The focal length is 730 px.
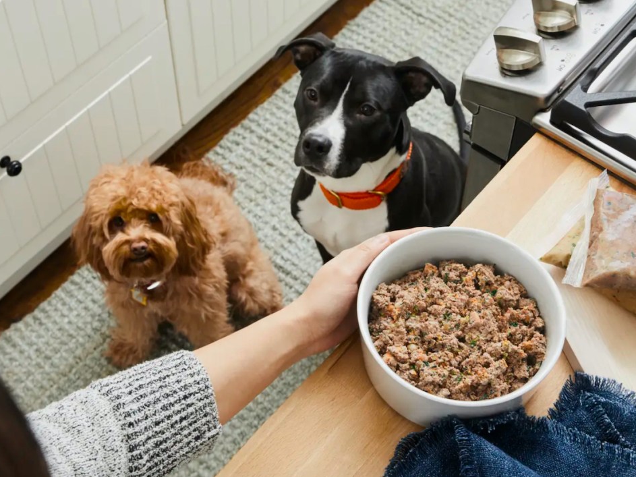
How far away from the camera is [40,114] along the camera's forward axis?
1474 millimetres

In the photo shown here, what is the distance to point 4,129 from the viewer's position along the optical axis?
4.66 feet

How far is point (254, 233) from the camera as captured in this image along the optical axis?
5.87 ft

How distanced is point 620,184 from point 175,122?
1.28 metres

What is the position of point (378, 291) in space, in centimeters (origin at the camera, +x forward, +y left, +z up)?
(73, -6, -5)

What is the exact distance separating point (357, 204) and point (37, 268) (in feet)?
3.04

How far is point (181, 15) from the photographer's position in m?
1.68

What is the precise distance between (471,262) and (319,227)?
68cm

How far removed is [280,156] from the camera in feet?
6.55

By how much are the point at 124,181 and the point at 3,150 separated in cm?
27

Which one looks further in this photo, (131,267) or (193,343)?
(193,343)

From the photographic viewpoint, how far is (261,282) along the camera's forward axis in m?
1.68

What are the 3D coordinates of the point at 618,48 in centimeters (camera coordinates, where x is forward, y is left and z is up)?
(88, -37, 23)

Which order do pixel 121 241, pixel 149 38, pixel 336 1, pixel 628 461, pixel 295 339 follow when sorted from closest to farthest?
pixel 628 461, pixel 295 339, pixel 121 241, pixel 149 38, pixel 336 1

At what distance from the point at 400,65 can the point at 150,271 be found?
0.61m

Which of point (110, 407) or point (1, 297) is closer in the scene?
point (110, 407)

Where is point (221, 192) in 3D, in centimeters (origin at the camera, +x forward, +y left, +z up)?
(167, 22, 10)

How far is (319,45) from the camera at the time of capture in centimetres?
124

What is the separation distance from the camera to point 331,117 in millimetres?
1250

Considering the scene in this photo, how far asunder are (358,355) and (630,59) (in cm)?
51

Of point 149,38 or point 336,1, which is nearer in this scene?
point 149,38

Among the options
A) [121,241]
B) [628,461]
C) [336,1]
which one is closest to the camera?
[628,461]

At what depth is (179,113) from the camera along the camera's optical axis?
187cm
